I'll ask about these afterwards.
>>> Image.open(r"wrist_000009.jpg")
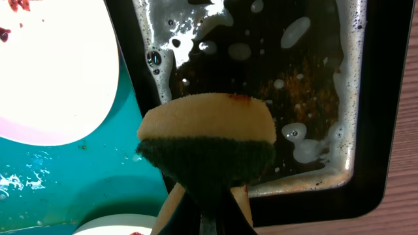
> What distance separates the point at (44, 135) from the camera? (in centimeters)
21.1 cm
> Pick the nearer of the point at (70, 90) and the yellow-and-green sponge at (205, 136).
the yellow-and-green sponge at (205, 136)
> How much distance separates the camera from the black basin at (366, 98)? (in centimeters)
17.8 cm
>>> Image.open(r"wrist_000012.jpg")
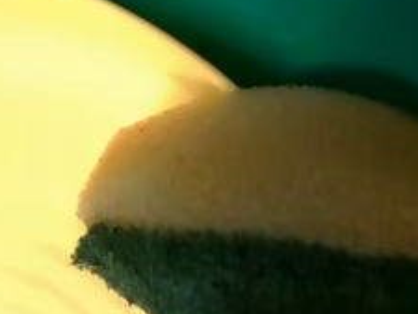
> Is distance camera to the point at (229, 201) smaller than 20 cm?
yes
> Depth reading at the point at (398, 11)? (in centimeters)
9.0 cm
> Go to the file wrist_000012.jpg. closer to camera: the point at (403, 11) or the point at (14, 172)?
the point at (403, 11)
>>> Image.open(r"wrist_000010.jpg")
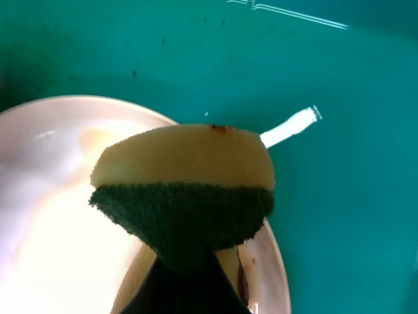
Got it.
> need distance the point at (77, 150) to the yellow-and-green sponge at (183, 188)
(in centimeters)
9.1 cm
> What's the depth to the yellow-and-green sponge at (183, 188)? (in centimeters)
7.2 cm
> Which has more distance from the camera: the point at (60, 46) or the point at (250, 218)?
the point at (60, 46)
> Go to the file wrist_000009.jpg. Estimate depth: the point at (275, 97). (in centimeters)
18.9 cm
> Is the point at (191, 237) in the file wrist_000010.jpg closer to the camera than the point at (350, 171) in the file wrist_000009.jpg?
yes
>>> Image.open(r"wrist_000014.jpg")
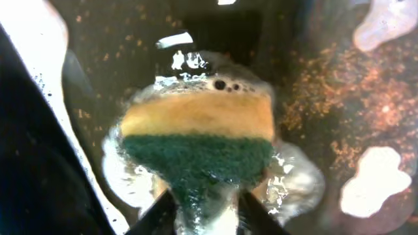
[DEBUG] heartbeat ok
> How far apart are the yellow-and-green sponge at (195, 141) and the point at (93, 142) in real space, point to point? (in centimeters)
5.1 cm
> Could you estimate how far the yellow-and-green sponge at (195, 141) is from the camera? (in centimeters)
6.9 cm
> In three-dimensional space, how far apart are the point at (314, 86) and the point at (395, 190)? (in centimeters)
6.4 cm
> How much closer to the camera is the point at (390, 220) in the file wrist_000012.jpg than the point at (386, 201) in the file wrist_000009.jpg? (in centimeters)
16.0 cm
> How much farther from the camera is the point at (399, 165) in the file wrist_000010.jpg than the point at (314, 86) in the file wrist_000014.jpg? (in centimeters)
5.1 cm
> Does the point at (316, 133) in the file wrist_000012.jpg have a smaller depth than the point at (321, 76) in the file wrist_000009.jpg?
yes
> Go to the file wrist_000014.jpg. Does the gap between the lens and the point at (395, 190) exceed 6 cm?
yes
